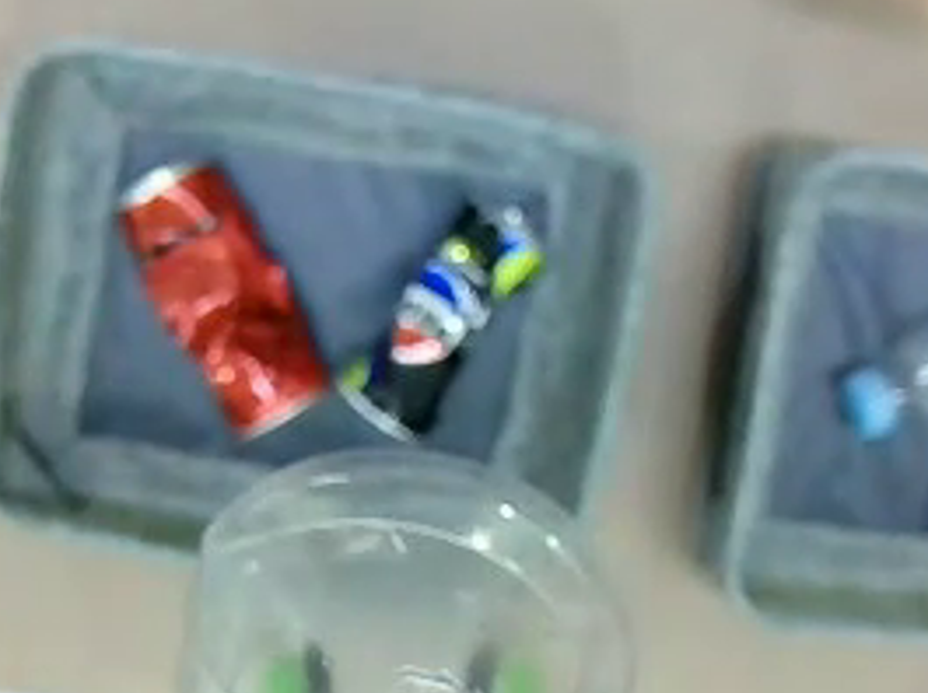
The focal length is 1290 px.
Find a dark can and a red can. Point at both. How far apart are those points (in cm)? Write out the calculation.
Dark can: pixel (492, 253), depth ≈ 56.3 cm
Red can: pixel (218, 288), depth ≈ 58.1 cm
Offset across the image ≈ 12.3 cm
Depth offset = 58.1 - 56.3 = 1.8 cm
Total distance = √(offset across the image² + depth offset²) = √(12.3² + 1.8²) = 12.4 cm
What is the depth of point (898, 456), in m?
0.620
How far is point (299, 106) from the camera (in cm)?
59.9
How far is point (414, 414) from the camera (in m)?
0.585
